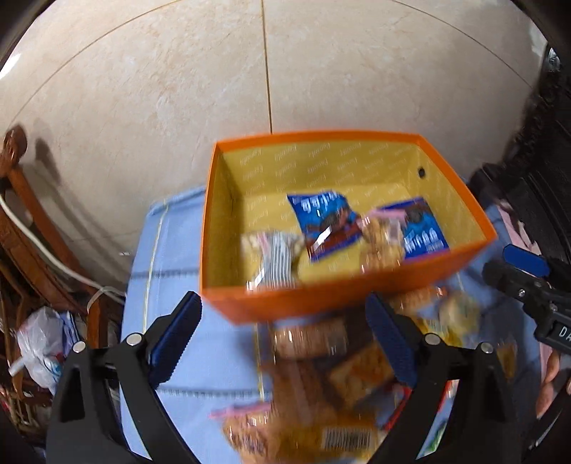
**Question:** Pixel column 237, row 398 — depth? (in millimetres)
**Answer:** Pixel column 237, row 398 sits 194 mm from the camera.

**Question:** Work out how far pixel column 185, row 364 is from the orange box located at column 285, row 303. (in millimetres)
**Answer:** Measured in 3D, the distance from pixel column 185, row 364 to the orange box located at column 285, row 303 is 160 mm.

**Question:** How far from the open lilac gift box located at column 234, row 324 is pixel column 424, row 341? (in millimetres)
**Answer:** I don't see the open lilac gift box anywhere in the frame.

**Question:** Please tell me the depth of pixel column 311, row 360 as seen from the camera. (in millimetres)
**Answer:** From the look of it, pixel column 311, row 360 is 205 mm from the camera.

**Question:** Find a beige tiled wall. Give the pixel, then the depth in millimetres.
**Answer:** column 178, row 89, 208 mm

